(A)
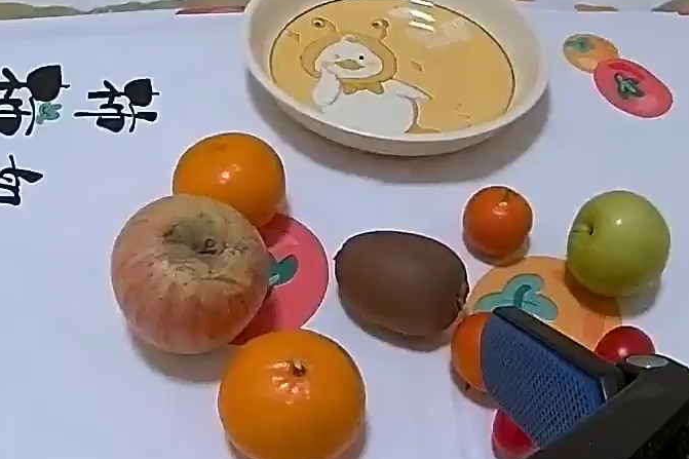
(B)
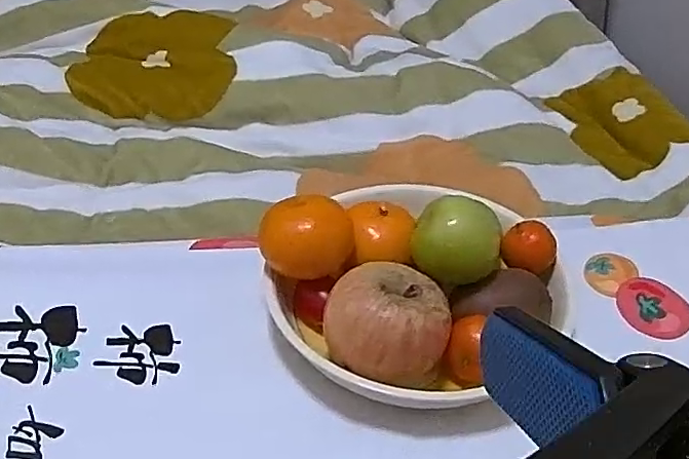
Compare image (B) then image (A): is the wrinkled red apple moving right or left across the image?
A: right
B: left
B

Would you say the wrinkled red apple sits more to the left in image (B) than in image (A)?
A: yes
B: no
B

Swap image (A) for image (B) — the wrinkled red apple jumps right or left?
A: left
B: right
B

